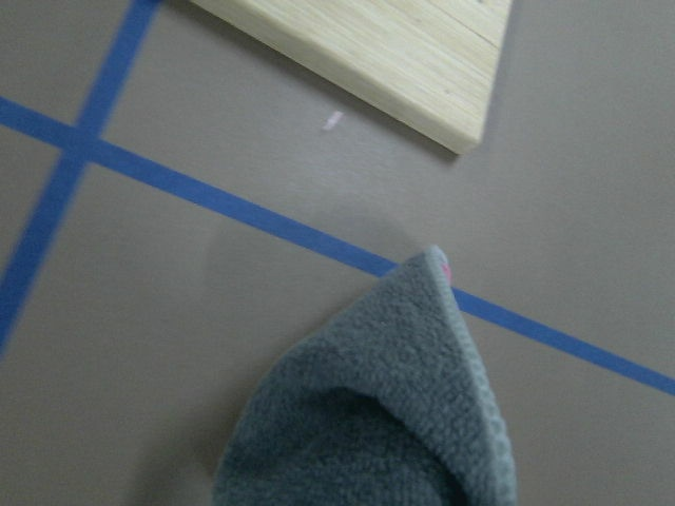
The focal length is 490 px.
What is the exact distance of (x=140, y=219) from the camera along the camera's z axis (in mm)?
190

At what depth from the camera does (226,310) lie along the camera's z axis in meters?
0.196

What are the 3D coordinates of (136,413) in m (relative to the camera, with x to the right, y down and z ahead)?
(-0.073, 0.059, 0.176)

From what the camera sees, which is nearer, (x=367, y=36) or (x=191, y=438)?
(x=191, y=438)

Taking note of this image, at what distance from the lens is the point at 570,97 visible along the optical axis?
0.310 meters

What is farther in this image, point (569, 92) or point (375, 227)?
point (569, 92)

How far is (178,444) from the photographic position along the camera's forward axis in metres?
0.180

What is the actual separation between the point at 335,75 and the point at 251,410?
0.155m

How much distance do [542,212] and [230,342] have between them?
191 mm

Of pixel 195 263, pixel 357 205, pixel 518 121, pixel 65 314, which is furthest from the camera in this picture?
pixel 518 121

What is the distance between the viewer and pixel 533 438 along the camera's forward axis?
0.245 meters

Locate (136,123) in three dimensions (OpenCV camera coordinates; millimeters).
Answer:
(-81, -51, 197)

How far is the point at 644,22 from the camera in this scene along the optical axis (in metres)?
0.364

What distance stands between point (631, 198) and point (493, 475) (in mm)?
245

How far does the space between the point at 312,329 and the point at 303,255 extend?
32 mm

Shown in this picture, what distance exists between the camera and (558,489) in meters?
0.245

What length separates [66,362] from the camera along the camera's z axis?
0.560ft

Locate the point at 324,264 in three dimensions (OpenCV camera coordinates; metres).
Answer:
(-0.006, 0.006, 0.218)

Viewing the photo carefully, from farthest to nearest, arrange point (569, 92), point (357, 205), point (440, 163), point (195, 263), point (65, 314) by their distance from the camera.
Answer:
1. point (569, 92)
2. point (440, 163)
3. point (357, 205)
4. point (195, 263)
5. point (65, 314)

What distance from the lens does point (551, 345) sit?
26.3 cm

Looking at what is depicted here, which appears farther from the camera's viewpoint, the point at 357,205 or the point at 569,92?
the point at 569,92

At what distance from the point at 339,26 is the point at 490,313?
159 mm
